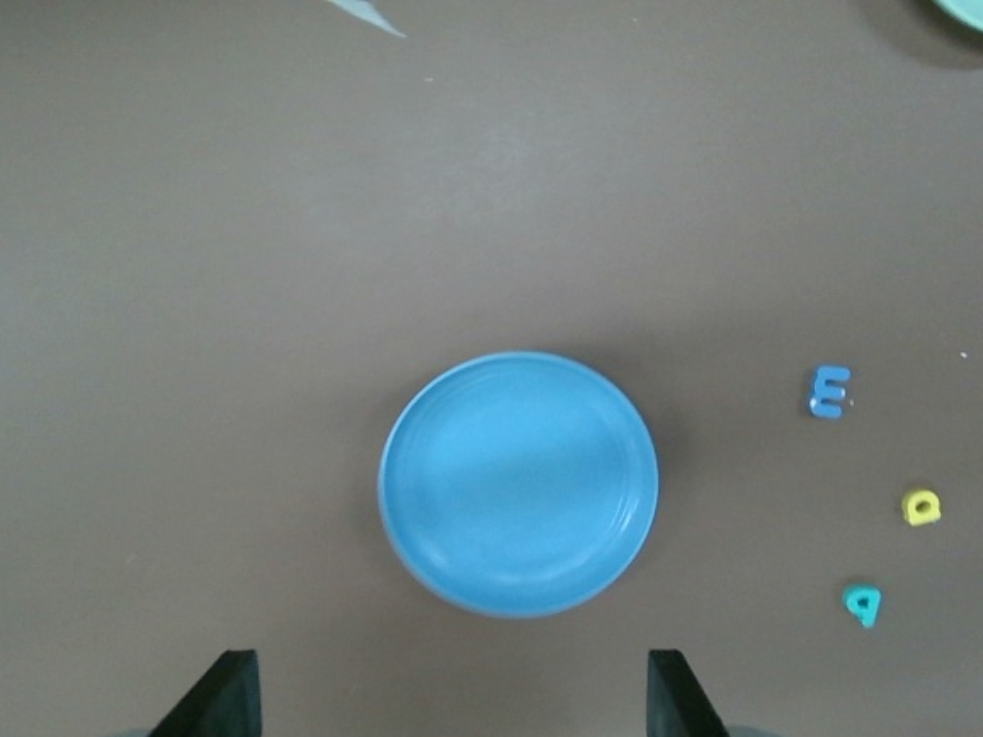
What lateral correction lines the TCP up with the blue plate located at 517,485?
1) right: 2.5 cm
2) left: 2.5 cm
1
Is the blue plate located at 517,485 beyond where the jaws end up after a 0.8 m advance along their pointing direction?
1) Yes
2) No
2
